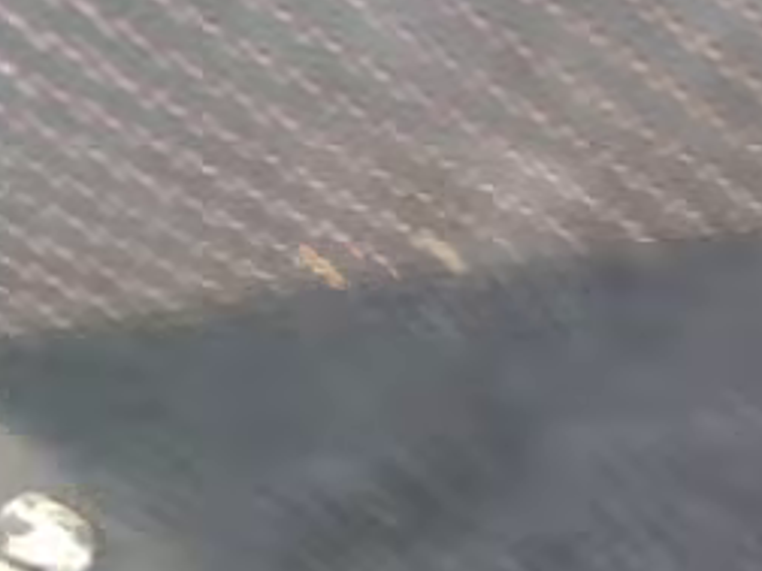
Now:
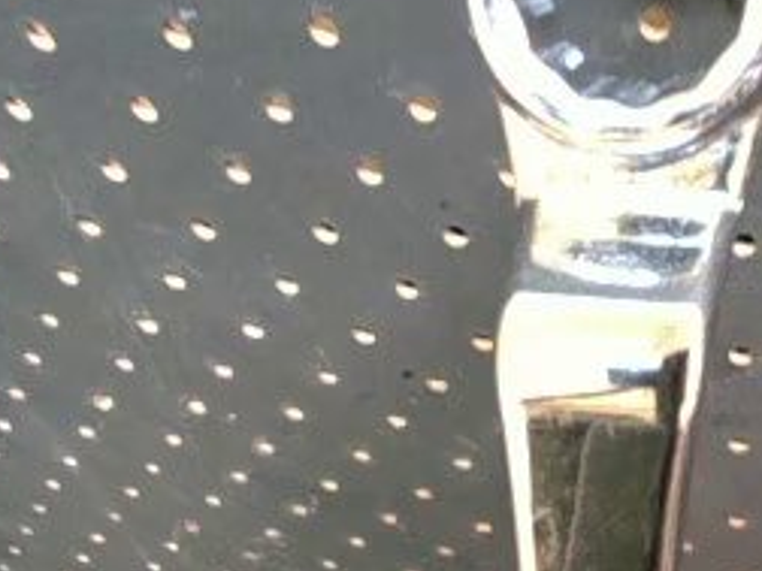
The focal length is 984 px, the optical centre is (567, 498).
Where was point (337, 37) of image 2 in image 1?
out of view
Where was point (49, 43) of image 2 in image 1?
out of view
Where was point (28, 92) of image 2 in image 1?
out of view
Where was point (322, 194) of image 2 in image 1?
out of view
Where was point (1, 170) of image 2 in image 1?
out of view
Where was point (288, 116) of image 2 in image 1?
out of view
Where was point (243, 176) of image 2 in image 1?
out of view
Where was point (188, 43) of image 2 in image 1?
out of view
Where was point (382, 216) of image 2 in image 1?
out of view
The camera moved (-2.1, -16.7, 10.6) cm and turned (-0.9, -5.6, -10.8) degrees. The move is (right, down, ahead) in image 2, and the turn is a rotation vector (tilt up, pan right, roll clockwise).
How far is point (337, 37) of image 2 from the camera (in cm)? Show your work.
Same point in image 1: out of view, so can't triangulate
Estimated depth ≈ 15.4 cm
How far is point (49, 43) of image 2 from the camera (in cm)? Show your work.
Same point in image 1: out of view, so can't triangulate
Estimated depth ≈ 16.5 cm
